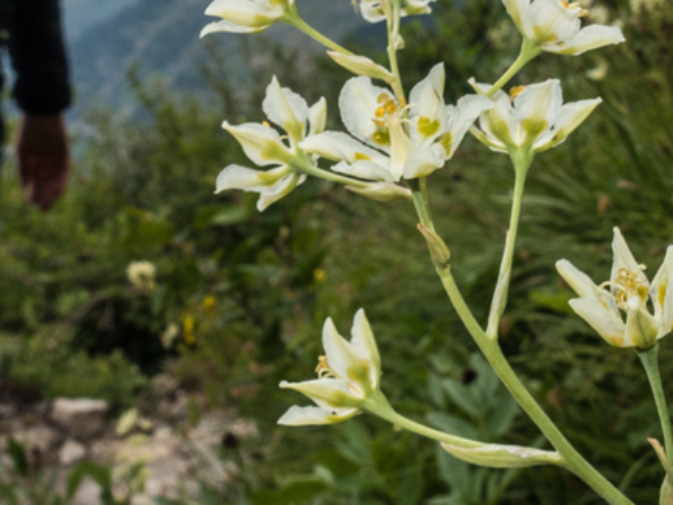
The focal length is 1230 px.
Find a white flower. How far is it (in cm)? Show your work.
Pixel: (397, 129)
Edges: (302, 146), (491, 106)
Size in pixels = sqrt((491 - 302)^2 + (146 - 106)^2) = 193 px
Real size ≈ 2.3 cm
Distance = focal length * real size / size in pixels = 1230 * 2.3 / 193 = 14.7 cm
